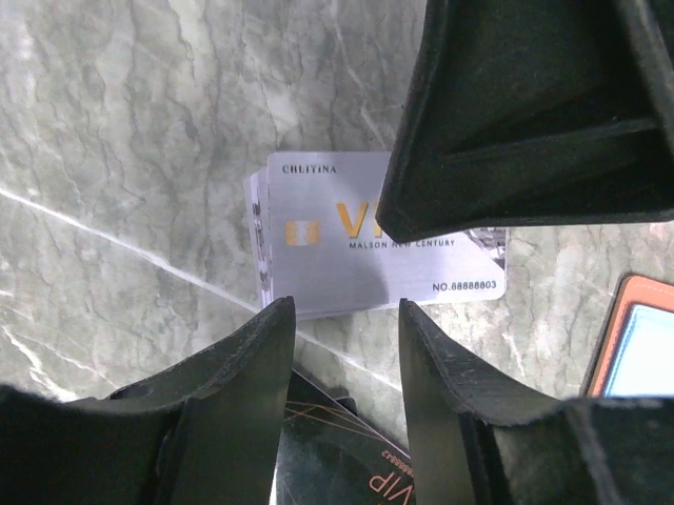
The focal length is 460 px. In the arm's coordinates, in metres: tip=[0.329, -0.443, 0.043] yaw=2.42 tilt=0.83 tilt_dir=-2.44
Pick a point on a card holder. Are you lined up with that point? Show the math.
Card holder: pixel (652, 300)
Going straight down, the gripper lands at: (341, 301)
Gap right in the picture ≈ 0.135 m
Gap up in the picture ≈ -0.004 m
Picture right, in the arm's axes = (cos(yaw), sin(yaw)) = (cos(2.42), sin(2.42)) = (-0.751, 0.661)
Picture up, in the arm's axes = (-sin(yaw), cos(yaw)) = (-0.661, -0.751)
Move = gap right · picture right + gap up · picture up = 0.135 · (-0.751, 0.661) + (-0.004) · (-0.661, -0.751) = (-0.099, 0.092) m
Target = tip + move = (0.329, -0.443) + (-0.099, 0.092) = (0.230, -0.351) m
Length of the move = √((-0.099)² + 0.092²) = 0.135 m
Lined up (within 0.02 m)? 0.135 ≥ 0.02, so no
